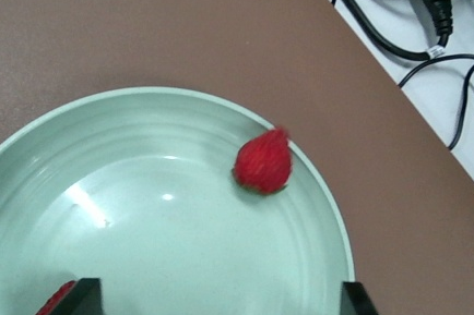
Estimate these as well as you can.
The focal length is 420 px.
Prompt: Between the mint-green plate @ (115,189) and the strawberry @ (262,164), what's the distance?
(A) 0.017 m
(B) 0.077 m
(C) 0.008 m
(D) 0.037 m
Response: B

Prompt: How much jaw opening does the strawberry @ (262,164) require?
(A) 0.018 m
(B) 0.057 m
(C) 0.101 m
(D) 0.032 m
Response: D

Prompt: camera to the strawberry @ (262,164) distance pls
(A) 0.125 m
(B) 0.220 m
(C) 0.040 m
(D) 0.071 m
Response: B

